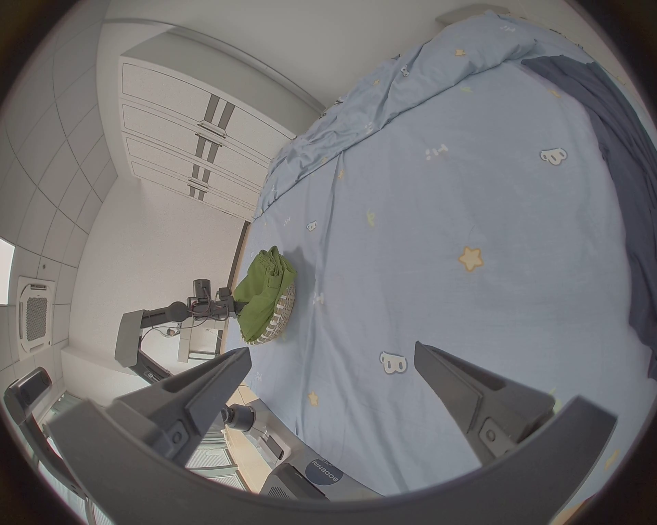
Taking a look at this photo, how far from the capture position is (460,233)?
0.768 ft

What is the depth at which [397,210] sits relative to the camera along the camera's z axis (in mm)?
337

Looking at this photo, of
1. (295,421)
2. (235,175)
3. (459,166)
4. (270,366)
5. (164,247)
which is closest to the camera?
(459,166)

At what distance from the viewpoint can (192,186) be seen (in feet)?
5.27

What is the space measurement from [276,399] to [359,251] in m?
0.49

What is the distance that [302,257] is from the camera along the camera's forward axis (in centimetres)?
55.0

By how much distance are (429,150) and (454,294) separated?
0.30 meters

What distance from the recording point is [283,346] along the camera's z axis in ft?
1.62

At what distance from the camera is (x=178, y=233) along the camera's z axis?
6.824ft

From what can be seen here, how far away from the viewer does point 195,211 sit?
2225mm

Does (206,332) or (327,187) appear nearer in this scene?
(327,187)

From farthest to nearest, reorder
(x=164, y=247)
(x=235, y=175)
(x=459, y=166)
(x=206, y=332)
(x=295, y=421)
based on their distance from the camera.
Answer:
(x=206, y=332) → (x=164, y=247) → (x=235, y=175) → (x=295, y=421) → (x=459, y=166)

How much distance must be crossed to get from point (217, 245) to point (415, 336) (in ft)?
9.84

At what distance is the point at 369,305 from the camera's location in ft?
1.07

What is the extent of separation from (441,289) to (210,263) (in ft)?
9.97

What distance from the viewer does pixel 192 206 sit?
2.15 m

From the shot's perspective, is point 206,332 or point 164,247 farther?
point 206,332

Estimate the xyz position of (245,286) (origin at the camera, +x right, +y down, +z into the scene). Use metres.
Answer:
(-0.291, 0.081, 0.592)

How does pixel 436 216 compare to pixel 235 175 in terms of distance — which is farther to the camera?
pixel 235 175

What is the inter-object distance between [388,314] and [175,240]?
9.568 ft

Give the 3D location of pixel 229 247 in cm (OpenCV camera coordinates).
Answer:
(-161.2, -25.1, 268.7)

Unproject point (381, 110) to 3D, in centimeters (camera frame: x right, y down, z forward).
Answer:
(16.5, -47.1, 42.6)

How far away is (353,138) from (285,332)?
66.5cm
